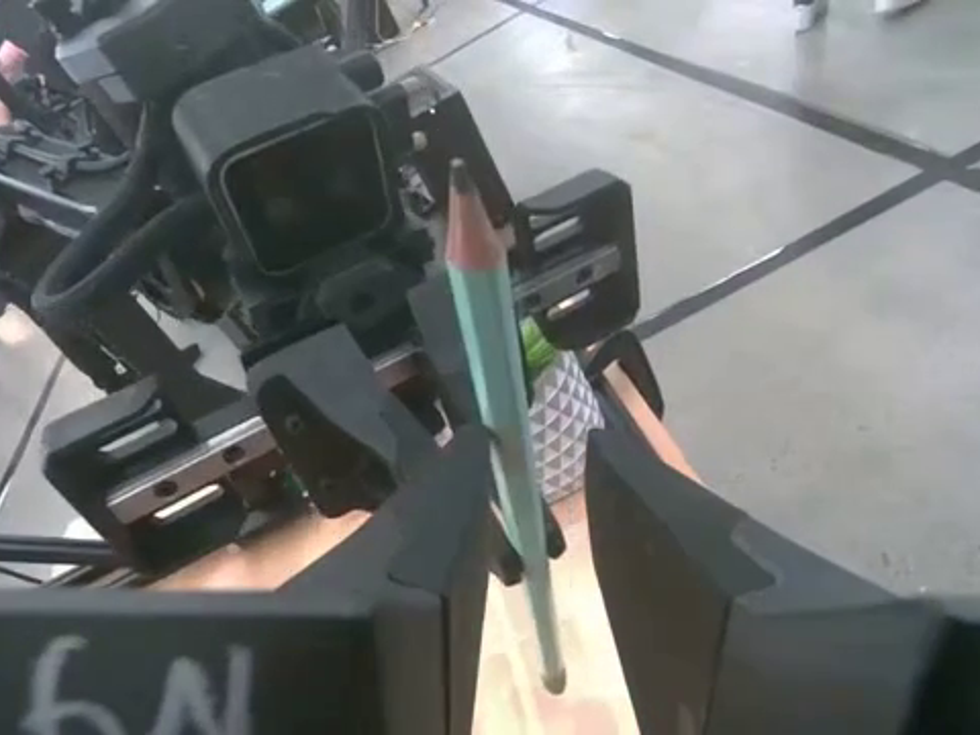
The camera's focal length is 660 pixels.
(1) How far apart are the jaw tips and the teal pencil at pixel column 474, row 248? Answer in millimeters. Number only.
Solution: 41
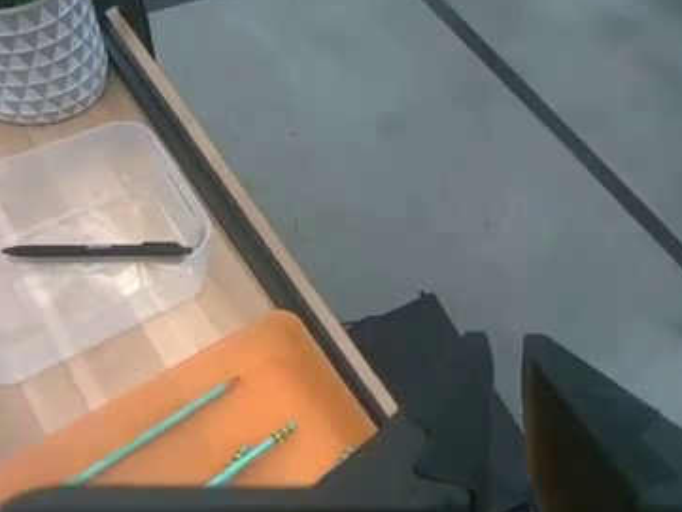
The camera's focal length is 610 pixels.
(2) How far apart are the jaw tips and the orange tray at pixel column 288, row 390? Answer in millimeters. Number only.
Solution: 410
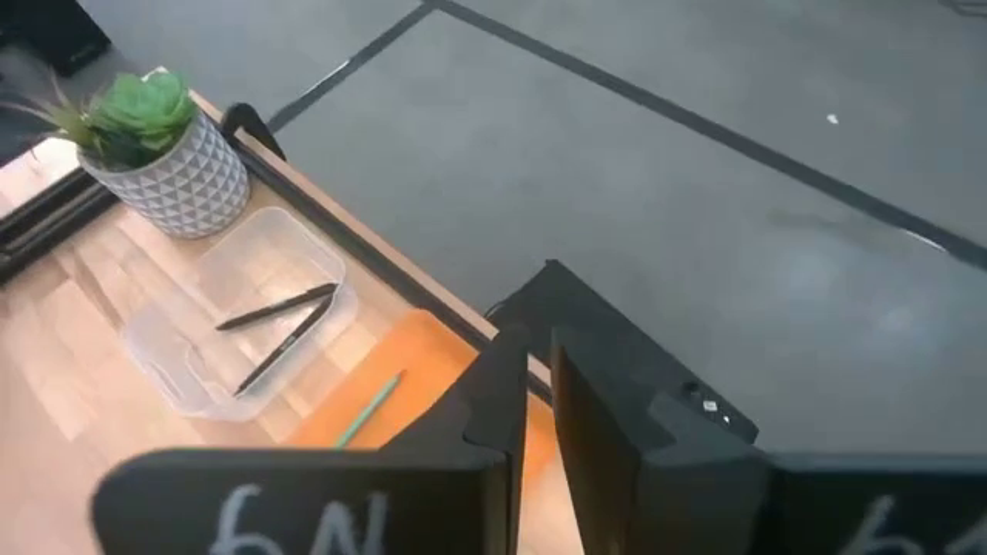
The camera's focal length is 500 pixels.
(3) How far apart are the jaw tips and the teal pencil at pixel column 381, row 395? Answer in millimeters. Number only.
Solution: 419
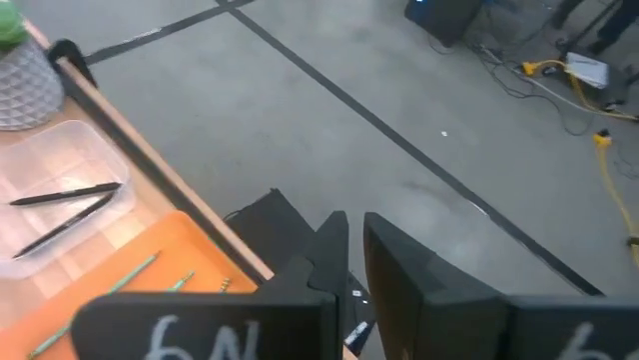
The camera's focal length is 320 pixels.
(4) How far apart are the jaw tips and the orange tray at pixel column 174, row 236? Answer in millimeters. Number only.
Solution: 437
